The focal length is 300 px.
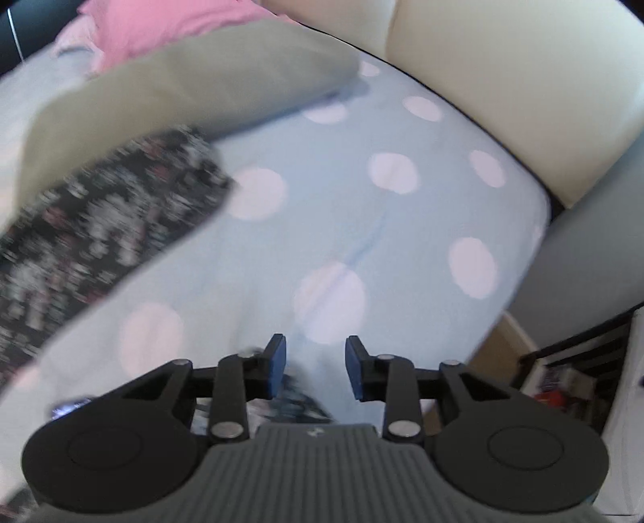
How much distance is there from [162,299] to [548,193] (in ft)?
1.995

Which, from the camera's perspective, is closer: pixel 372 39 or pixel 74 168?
pixel 74 168

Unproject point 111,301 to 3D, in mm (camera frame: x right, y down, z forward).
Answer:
(-200, 26, 240)

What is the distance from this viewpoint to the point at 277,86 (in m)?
0.341

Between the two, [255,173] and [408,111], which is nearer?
[255,173]

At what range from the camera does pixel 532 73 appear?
0.986ft

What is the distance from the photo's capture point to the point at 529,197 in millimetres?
389

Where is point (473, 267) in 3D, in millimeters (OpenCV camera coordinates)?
(177, -8, 311)

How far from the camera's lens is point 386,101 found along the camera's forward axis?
42.6cm

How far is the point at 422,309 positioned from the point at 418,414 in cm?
23.3

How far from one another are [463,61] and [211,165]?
1.504ft

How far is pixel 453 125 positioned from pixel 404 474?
52.5cm

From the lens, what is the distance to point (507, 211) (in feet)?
1.187

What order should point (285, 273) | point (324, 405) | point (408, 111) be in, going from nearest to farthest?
point (324, 405) → point (285, 273) → point (408, 111)

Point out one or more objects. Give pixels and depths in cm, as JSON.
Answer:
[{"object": "dotted sheet", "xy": [361, 225], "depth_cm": 31.1}]

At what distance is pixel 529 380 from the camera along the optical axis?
26.68 inches

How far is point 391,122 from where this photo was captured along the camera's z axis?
15.75 inches

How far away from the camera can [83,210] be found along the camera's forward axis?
247 millimetres
